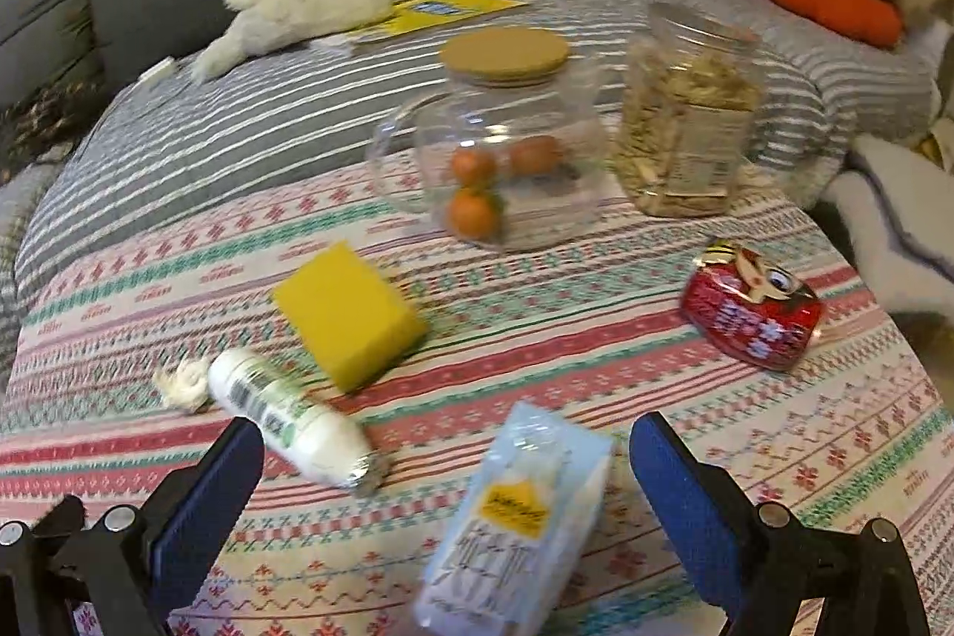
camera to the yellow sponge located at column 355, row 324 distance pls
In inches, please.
9.7in.
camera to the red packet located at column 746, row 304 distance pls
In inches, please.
8.4in.
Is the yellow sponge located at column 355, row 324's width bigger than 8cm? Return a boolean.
False
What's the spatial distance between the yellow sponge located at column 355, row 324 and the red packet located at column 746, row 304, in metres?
0.217m.
